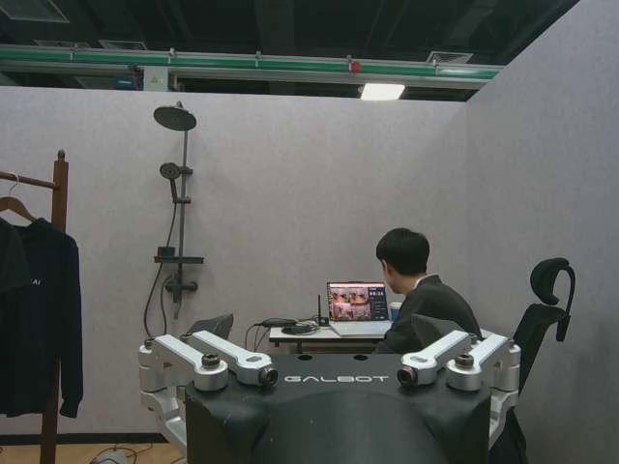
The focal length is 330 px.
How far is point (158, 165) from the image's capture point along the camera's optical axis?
6.968 ft

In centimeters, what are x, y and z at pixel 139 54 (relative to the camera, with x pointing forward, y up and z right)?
(359.1, 178.9, -183.9)

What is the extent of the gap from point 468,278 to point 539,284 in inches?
48.62

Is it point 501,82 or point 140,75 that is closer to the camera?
point 501,82

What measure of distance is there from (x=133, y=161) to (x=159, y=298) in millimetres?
874

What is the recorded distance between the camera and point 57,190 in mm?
1338

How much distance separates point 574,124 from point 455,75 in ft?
9.972

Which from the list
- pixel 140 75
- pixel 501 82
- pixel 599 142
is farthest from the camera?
pixel 140 75

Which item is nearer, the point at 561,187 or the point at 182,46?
the point at 561,187

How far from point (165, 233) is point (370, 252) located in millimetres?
1328

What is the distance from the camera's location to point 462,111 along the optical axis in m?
2.375

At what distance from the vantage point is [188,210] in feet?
6.982

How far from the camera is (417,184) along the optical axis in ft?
7.646

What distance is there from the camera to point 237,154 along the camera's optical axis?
218.9cm

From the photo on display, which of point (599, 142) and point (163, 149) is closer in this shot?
point (599, 142)

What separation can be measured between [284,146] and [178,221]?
83.9cm

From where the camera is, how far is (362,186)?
2.284m

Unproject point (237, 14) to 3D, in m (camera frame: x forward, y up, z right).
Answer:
(3.717, 2.301, -0.803)

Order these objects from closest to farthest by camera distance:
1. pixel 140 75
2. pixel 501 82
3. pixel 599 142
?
pixel 599 142 → pixel 501 82 → pixel 140 75

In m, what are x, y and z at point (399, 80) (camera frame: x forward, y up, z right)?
(4.014, 1.665, 1.091)

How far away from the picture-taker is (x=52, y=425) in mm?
1324

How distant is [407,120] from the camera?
233.1 cm

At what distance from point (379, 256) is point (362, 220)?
895 millimetres
